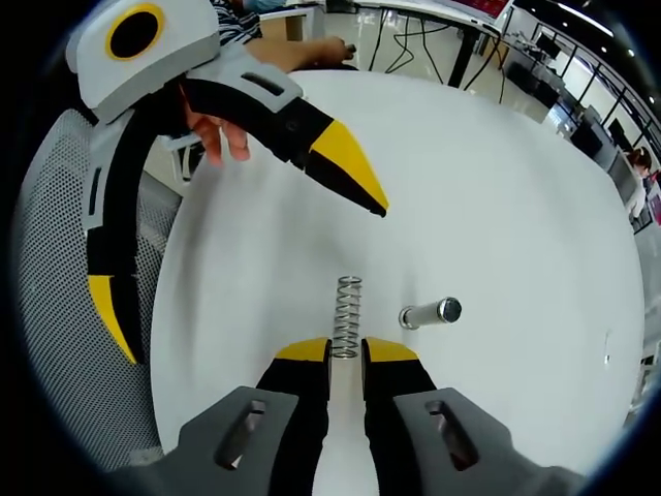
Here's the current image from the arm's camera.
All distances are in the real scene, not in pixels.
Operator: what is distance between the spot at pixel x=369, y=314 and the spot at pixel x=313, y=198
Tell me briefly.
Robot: Somewhere around 9.9 centimetres.
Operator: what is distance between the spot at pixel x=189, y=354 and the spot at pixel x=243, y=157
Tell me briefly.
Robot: Somewhere around 15.3 centimetres.
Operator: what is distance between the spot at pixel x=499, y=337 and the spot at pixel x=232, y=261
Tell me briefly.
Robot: Somewhere around 21.7 centimetres.
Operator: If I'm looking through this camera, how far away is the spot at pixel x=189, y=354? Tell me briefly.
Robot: Maybe 12.1 centimetres.
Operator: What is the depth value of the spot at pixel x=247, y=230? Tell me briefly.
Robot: Roughly 16.2 centimetres from the viewpoint.
